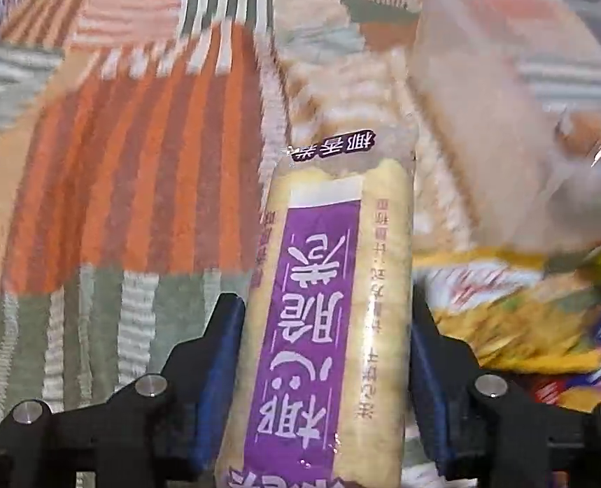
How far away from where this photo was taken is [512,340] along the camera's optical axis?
13.4 centimetres

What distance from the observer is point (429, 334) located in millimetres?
96

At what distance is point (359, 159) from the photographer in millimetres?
120

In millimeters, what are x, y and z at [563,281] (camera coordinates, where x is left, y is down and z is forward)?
(-132, 22, 188)

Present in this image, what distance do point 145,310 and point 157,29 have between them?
341 millimetres

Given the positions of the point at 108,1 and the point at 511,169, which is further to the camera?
the point at 108,1

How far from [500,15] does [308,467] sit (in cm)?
28.0

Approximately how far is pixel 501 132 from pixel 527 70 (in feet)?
0.532

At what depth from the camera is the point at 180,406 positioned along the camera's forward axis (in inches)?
3.06

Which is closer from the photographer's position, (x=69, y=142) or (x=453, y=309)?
(x=453, y=309)

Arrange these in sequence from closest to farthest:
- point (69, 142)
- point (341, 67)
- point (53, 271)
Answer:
point (53, 271), point (69, 142), point (341, 67)

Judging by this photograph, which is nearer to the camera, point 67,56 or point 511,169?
point 511,169

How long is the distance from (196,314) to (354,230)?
0.371 feet

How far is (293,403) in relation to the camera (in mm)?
86

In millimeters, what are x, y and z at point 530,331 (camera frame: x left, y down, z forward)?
(-80, 33, 134)

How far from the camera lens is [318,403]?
0.276ft

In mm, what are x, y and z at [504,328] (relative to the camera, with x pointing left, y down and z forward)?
(-72, 32, 139)

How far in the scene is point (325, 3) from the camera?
429 millimetres

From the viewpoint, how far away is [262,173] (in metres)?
0.237

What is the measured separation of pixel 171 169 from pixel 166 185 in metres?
0.011

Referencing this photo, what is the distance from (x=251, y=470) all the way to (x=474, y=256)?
13.6 centimetres

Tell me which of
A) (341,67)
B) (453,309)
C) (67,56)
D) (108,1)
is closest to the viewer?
(453,309)

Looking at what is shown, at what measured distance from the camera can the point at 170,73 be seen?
0.299 m
